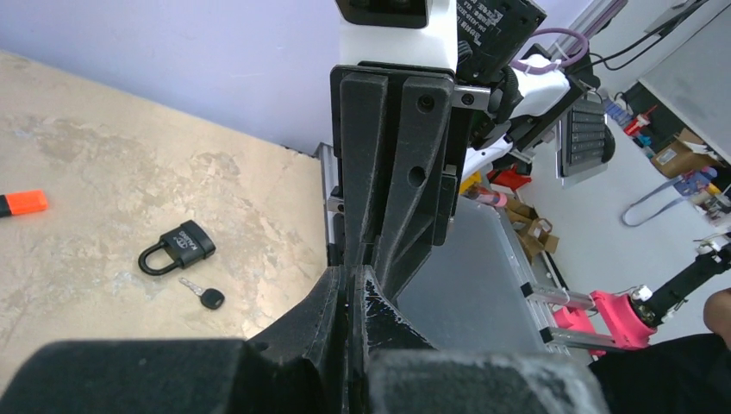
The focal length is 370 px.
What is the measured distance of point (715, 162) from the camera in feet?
7.078

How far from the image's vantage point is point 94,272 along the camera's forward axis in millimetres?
431

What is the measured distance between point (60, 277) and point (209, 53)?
1.370 feet

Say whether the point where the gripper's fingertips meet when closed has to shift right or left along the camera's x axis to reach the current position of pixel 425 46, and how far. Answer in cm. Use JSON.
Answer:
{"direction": "right", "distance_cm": 3.3}

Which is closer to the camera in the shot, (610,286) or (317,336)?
(317,336)

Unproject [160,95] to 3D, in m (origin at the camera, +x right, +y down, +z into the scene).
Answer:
(-0.388, -0.212, 0.677)

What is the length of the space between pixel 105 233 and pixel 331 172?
42.2 centimetres

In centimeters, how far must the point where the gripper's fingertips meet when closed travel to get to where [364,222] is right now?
3.3

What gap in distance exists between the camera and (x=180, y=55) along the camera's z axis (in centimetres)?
63.1

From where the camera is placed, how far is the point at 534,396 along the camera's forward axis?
30mm

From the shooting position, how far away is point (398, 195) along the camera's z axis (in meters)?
0.173

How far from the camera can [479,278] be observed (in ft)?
2.717

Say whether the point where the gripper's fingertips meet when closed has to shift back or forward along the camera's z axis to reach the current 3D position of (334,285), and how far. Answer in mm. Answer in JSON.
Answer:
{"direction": "back", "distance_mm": 33}

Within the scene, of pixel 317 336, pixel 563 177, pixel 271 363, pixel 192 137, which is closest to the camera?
pixel 271 363

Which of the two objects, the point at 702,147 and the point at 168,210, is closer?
the point at 168,210

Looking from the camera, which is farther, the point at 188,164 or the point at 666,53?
the point at 666,53

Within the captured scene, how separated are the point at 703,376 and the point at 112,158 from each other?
48.65 inches

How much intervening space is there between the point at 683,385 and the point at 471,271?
55.3cm

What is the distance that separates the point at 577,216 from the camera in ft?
8.652

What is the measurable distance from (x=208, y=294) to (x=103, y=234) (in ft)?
0.492

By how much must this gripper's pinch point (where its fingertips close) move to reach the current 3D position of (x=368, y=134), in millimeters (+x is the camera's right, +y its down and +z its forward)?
(7, -61, 25)

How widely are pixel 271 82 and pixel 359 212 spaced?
59.5 centimetres

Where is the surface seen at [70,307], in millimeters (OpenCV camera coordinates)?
(-327, 105, 399)

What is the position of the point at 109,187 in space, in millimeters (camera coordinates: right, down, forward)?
(-360, -32, 506)

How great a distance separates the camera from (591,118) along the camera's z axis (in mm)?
800

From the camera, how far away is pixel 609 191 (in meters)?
2.516

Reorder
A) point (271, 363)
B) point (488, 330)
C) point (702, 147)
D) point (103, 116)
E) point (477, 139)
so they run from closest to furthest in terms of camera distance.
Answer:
point (271, 363), point (477, 139), point (103, 116), point (488, 330), point (702, 147)
